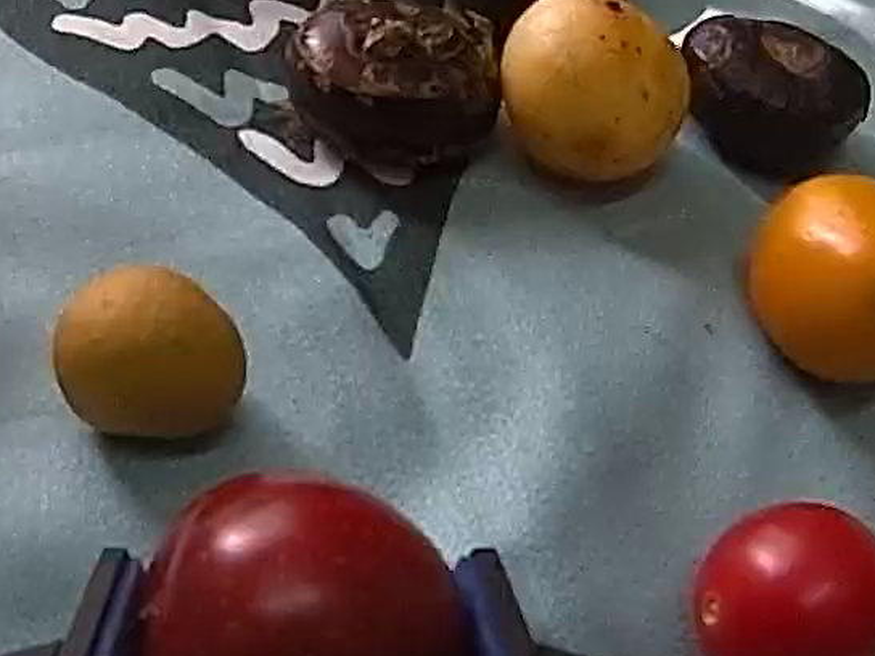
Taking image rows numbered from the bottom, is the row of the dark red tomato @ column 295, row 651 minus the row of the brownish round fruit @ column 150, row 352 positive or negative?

Negative

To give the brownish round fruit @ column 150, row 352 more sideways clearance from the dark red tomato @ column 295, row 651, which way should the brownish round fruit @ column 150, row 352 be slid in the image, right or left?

Left

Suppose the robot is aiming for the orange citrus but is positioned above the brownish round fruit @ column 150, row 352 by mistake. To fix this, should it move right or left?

Right

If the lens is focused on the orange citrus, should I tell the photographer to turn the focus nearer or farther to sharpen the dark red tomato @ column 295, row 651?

Nearer

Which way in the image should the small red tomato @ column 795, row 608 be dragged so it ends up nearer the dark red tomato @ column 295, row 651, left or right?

Left

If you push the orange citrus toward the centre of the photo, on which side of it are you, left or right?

Right

